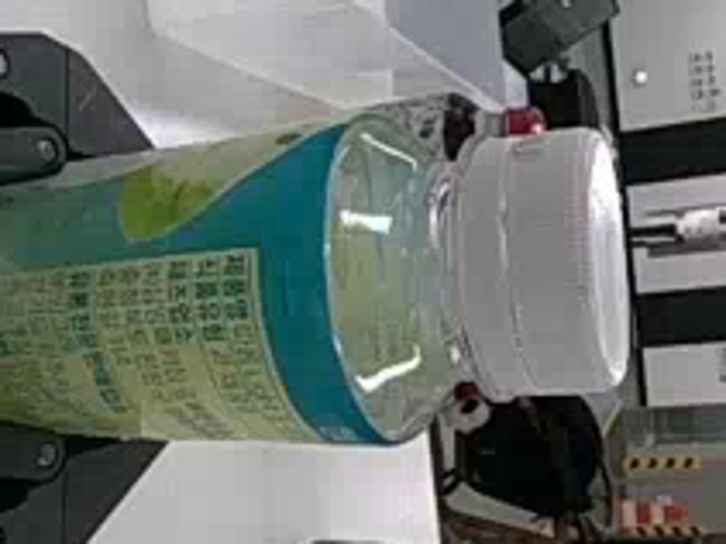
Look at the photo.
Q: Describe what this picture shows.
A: A clear plastic container with a white lid and a teal and green label lies sideways in view between dark gripper parts, with a cluttered indoor workspace behind it.
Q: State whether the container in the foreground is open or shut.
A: It is shut.
Q: Along the viewing direction, how far away is the bottle at (166,294)? A rough figure will do. Tell me briefly.
A: It's about 11 cm away.
Q: Next, the distance between point (270,259) and the bottle at (166,294). A rough figure will do. Tell me briefly.
A: Roughly 2 cm.
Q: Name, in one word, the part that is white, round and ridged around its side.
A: Cap
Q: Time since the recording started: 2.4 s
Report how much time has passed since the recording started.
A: 2.4 seconds
